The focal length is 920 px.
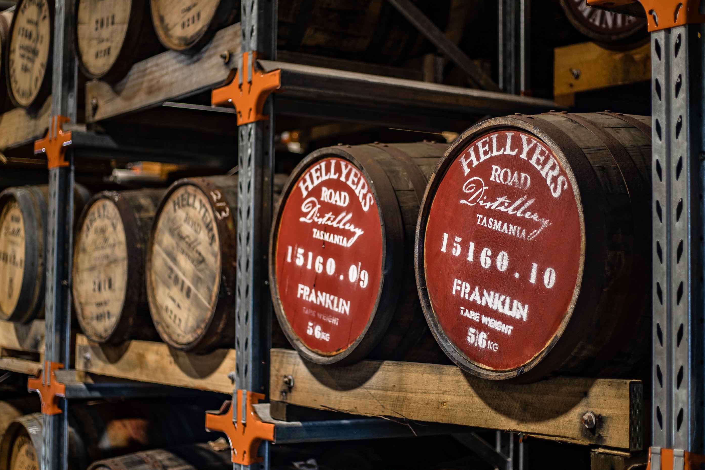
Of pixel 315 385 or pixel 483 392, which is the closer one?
pixel 483 392

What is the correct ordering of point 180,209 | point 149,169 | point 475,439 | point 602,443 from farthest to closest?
point 149,169, point 475,439, point 180,209, point 602,443

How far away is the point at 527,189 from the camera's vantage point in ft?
7.09

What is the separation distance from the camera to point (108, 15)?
4077mm

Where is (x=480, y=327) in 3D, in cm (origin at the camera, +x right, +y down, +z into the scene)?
(31, 23, 227)

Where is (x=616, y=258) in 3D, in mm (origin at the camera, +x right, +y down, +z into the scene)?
(575, 51, 2013)

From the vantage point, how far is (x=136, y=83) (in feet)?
13.1

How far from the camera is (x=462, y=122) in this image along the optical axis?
3850 mm

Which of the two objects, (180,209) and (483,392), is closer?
(483,392)

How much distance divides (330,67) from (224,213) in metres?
0.77

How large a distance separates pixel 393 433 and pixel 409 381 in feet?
2.22

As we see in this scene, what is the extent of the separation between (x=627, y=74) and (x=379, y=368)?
1679 millimetres

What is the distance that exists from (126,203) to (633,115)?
2.22 metres

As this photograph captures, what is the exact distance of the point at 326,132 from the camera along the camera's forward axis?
481 centimetres

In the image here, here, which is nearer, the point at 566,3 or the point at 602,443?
the point at 602,443

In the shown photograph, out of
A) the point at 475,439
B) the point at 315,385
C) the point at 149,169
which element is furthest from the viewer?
the point at 149,169

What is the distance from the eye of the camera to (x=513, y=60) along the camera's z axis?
408cm

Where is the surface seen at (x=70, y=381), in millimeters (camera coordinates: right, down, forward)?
(-1379, 715, 4527)

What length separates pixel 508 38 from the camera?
4.08 metres

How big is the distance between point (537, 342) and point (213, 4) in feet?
6.24

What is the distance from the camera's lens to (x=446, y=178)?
2.41 meters

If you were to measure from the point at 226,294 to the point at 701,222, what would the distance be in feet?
6.25

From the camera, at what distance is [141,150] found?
4.73 meters
